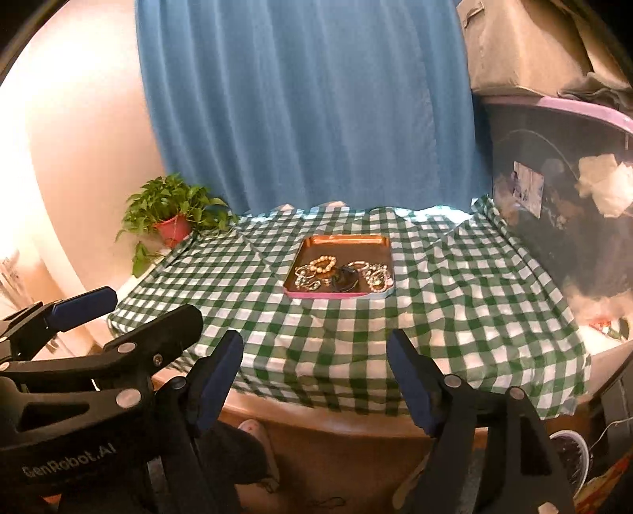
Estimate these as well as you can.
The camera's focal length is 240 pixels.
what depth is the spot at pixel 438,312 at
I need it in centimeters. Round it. 42
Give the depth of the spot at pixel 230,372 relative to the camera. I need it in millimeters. 99
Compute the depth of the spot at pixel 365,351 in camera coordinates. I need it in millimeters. 398
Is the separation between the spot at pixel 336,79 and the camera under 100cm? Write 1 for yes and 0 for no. 1
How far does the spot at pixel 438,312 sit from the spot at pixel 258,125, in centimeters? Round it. 84
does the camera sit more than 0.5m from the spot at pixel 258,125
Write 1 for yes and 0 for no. 1
